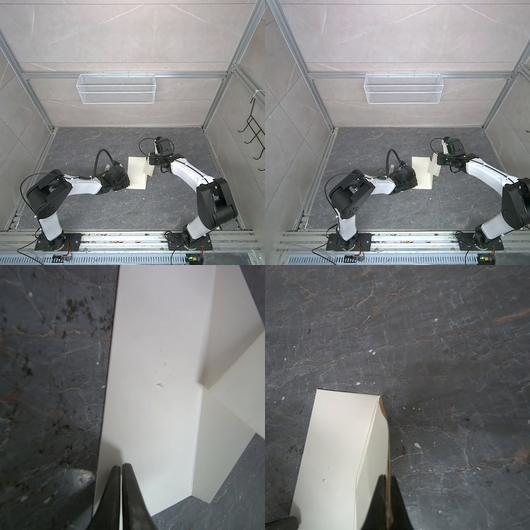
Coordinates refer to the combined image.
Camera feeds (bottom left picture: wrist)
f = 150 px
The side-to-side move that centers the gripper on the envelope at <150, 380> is 22 millimeters to the right.
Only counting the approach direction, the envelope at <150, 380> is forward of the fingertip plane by 36 millimeters.
